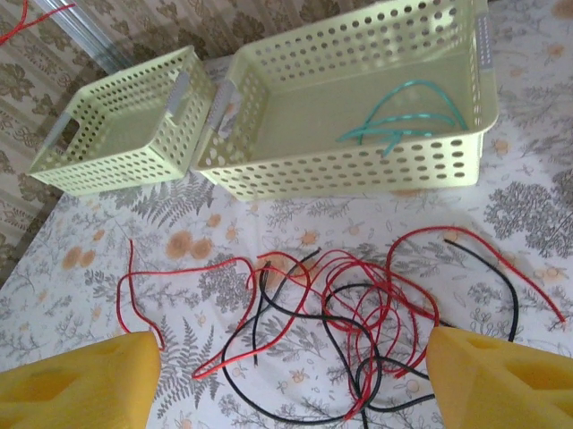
> How big is the sideways gap from the hand to the green basket near 358,172, and which way? Roughly is fine. Say it as you would aloud.
right: sixty-seven millimetres
> Along the approach axis only, how far from the fingertips to the green basket near 358,172? Roughly is fine. Say it as you would aloud.
two hundred forty-eight millimetres
